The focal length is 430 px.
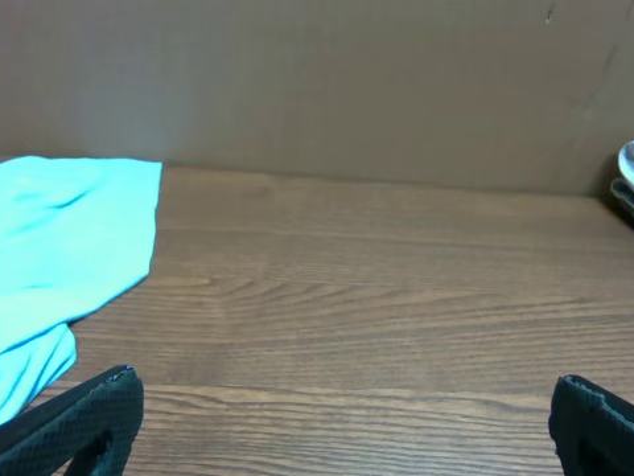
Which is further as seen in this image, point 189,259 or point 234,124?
point 234,124

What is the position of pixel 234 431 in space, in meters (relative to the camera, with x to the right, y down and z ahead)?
(-0.051, 0.120, 0.270)

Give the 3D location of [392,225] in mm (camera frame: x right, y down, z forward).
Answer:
(92, -15, 513)

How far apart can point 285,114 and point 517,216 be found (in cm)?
33.7

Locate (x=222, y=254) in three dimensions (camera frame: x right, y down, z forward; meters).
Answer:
(-0.094, 0.017, 0.440)

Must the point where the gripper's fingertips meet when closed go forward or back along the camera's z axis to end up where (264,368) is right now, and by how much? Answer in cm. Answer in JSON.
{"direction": "forward", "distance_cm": 22.0}

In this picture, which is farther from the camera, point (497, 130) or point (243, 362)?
point (497, 130)

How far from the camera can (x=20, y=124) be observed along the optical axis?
605 mm

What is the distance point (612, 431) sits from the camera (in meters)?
0.071

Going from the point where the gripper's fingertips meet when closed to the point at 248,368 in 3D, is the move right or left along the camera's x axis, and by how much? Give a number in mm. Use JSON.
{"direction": "left", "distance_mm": 55}

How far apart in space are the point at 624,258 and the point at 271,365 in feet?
1.410

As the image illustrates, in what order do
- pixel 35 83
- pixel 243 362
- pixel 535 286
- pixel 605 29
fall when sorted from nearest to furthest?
pixel 243 362
pixel 535 286
pixel 605 29
pixel 35 83

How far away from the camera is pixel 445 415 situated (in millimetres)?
285

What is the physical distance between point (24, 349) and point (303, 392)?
191 millimetres

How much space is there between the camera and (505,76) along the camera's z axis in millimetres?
531

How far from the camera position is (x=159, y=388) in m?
0.297

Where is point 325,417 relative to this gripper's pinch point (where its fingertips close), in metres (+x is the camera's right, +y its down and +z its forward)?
(-0.001, 0.083, 0.186)

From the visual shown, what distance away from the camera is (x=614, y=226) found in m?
0.545

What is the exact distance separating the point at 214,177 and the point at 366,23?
0.279 meters

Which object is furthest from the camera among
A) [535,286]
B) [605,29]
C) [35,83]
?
[35,83]

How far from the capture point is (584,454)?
80mm

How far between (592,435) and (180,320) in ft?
1.057

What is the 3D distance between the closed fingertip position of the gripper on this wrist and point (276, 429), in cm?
20.0

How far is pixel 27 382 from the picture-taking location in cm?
28.6

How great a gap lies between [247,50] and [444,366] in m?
0.429

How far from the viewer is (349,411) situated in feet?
0.937

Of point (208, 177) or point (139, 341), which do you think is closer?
point (139, 341)
